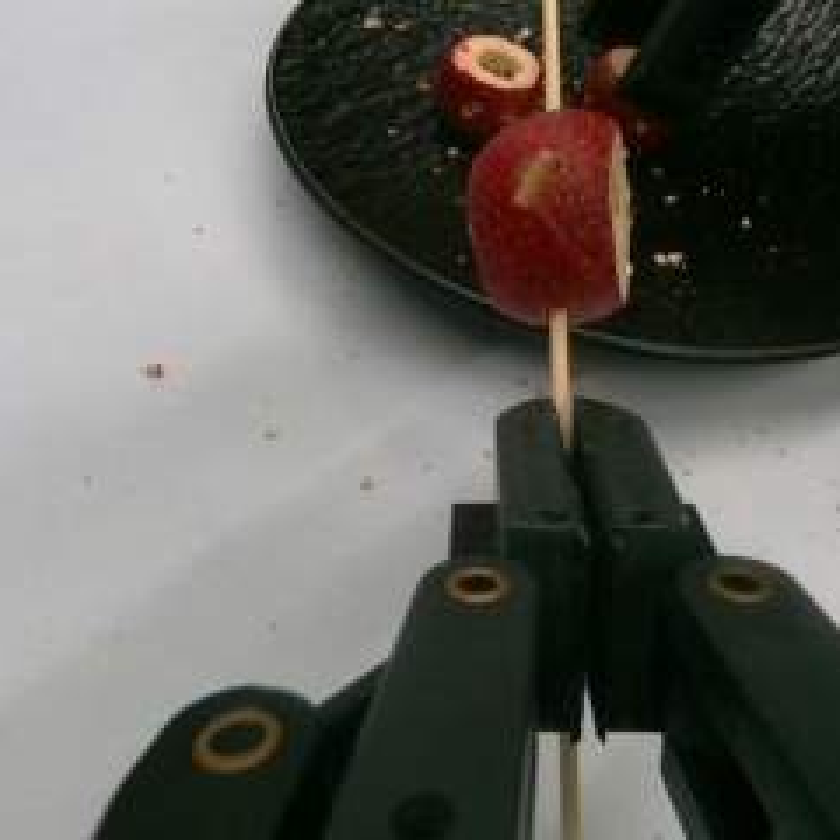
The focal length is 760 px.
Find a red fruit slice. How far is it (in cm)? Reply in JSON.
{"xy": [551, 187], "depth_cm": 8.8}
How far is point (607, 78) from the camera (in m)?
0.21
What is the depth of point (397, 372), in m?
0.18
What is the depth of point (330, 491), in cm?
15.7
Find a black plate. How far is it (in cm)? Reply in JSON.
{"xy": [817, 201], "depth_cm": 21.4}
